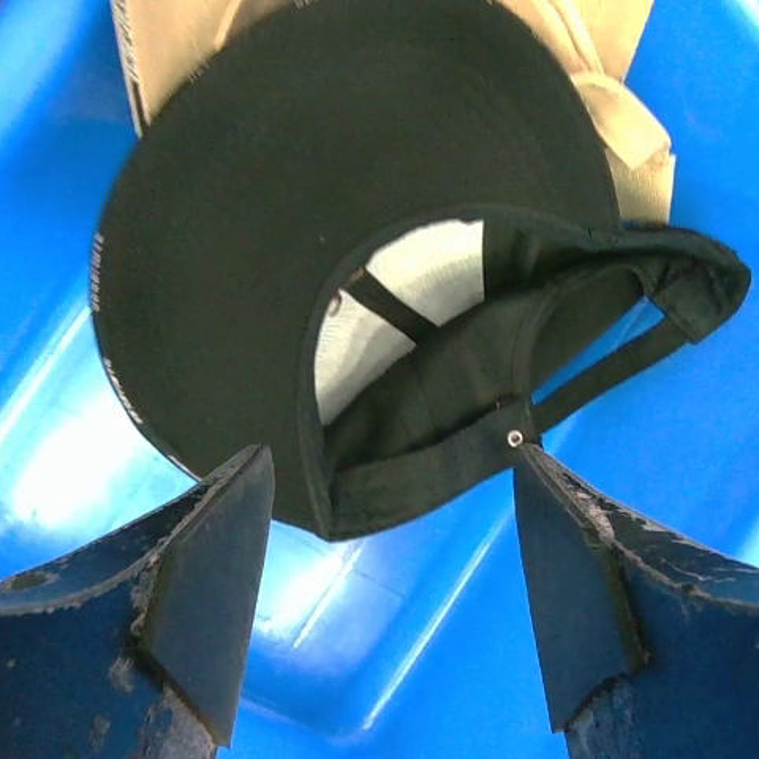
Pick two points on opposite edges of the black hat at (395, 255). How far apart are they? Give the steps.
Actual span ≈ 16.5 cm
Edge pixels: (173, 458), (575, 92)
Span in the image = √((575 - 173)² + (458 - 92)²) = 544 px
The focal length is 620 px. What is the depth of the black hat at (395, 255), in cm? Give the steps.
Distance = focal length × actual span / span in the image = 620 × 16.5 / 544 = 18.8 cm
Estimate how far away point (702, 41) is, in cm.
21.7
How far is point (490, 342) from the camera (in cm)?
29.1
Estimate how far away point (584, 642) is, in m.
0.092
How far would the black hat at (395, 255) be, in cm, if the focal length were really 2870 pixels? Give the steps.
Distance = focal length × actual span / span in the image = 2870 × 16.5 / 544 = 87.0 cm
